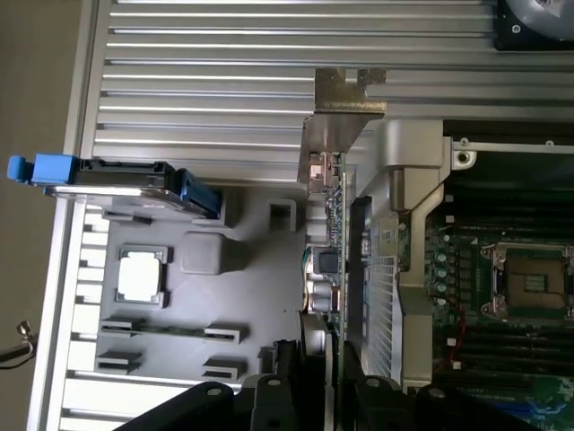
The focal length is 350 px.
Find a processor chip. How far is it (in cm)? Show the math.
Pixel: (534, 285)
Edge pixels: (508, 282), (564, 282)
Apparent size = 564 - 508 = 56 px
True size ~ 5.3 cm
Depth = focal length * true size / apparent size = 350 * 5.3 / 56 = 33.1 cm
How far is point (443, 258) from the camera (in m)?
0.344
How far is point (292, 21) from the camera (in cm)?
41.7
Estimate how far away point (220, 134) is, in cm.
40.4
